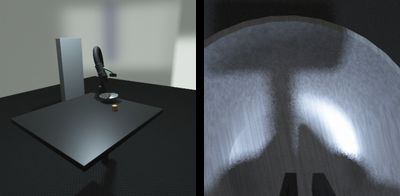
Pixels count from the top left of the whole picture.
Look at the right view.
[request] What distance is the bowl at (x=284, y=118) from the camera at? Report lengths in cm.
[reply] 19.0 cm
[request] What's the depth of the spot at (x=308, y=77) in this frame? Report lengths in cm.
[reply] 18.9 cm
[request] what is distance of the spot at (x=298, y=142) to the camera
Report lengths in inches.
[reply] 7.5 in
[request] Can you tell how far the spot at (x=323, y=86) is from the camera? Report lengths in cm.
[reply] 19.2 cm
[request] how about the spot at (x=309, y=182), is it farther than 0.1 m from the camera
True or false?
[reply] true
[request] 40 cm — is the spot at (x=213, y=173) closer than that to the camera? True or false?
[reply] true
